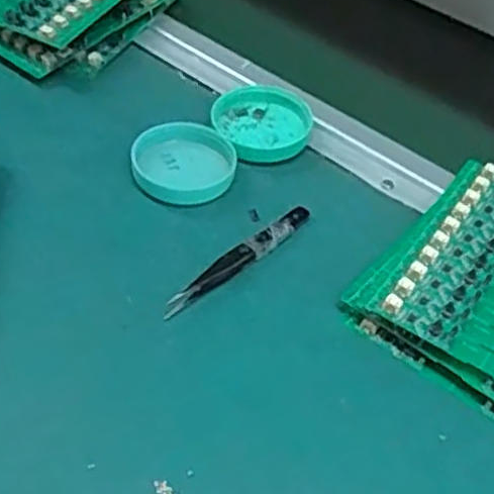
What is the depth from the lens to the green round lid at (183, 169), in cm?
47.6
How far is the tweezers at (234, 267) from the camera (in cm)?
43.0
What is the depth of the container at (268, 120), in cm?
50.8
